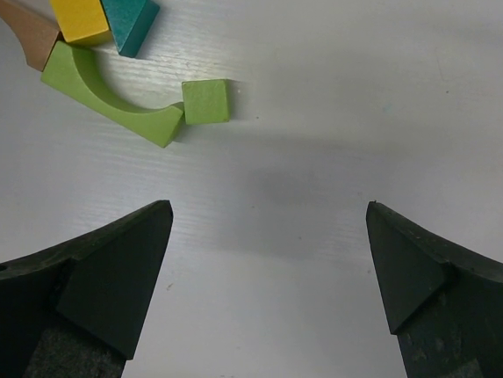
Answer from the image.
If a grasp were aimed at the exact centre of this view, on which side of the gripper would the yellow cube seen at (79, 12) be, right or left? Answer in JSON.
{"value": "left"}
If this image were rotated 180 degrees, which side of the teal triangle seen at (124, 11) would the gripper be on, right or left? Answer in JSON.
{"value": "left"}
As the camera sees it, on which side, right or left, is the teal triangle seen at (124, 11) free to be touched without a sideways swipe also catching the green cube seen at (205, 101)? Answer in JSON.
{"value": "left"}
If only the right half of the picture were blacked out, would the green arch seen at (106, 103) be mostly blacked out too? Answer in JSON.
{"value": "no"}
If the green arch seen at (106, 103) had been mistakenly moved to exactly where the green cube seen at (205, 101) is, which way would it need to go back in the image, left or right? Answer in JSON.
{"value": "left"}
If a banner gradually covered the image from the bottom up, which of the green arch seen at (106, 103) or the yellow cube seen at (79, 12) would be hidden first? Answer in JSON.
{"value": "the green arch"}
